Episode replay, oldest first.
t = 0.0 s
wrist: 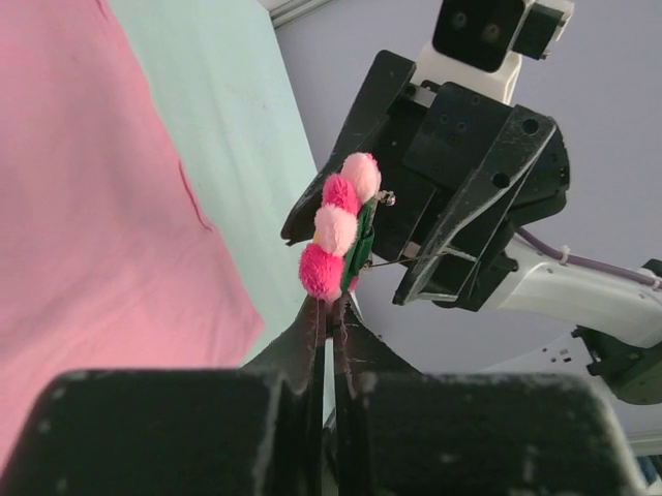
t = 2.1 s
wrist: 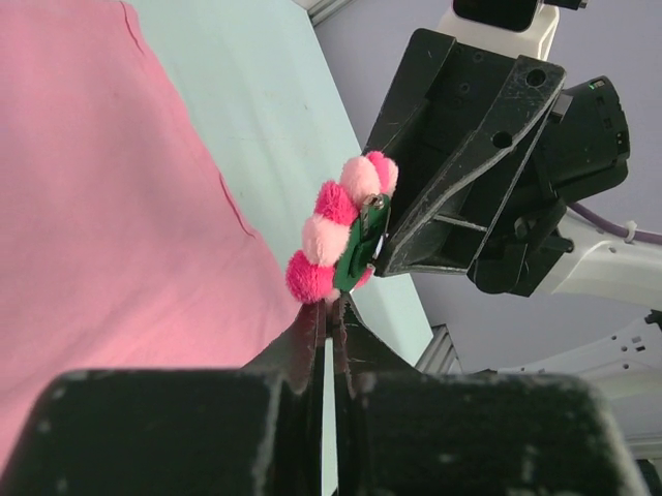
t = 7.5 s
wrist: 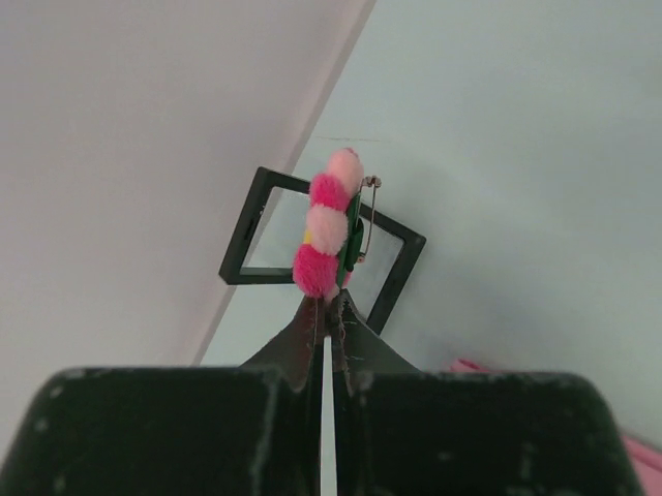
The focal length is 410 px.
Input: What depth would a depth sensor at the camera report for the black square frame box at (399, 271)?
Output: 9.2 inches
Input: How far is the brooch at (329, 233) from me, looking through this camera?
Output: 4.8 inches
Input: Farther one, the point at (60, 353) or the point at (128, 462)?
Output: The point at (60, 353)
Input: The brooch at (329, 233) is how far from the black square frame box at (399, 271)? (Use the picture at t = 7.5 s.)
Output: 4.7 inches
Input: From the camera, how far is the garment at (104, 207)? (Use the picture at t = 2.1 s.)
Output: 11.6 inches
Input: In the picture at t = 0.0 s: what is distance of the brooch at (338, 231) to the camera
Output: 4.8 inches
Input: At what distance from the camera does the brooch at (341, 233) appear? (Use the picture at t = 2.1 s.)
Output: 5.0 inches
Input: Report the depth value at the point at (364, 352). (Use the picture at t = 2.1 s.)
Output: 3.5 inches
